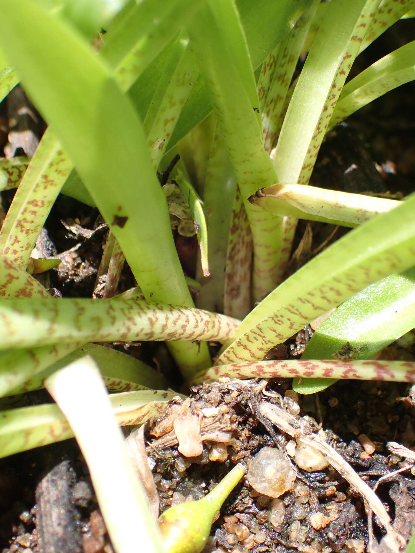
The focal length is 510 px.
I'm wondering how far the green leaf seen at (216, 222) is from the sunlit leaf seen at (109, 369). 0.025 metres
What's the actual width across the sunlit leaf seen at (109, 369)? 0.005 metres
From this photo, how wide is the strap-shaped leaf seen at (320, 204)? 0.003 metres
